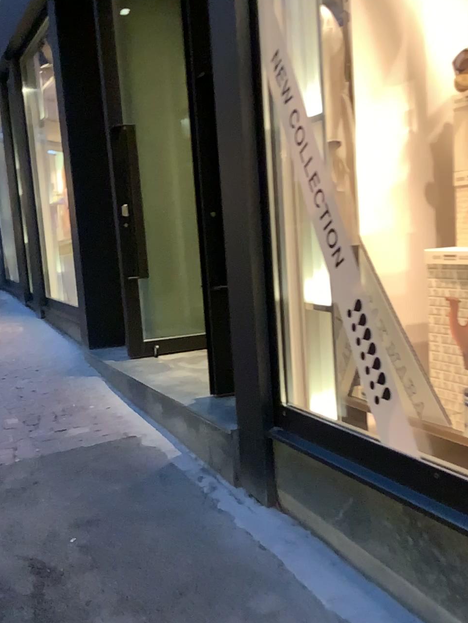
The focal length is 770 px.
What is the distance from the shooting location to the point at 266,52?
2794 mm

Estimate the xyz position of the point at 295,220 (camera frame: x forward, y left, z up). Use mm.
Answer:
(2838, -225, 331)

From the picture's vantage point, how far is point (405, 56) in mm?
3207

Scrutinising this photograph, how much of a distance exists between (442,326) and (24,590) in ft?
5.90

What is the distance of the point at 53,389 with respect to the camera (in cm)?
492

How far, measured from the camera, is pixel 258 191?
9.50ft

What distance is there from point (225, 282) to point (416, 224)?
85cm

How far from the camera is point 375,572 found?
239cm

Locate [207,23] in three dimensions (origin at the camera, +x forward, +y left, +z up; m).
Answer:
(3.21, 0.11, 1.18)

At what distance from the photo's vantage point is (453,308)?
2.93m

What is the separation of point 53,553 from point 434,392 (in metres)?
1.53

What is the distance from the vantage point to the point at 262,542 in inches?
107

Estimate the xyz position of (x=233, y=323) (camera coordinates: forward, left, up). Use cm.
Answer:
(306, 0, -5)

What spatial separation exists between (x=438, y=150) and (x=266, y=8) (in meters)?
0.92

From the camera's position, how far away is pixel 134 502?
10.3 ft

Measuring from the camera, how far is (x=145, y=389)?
172 inches
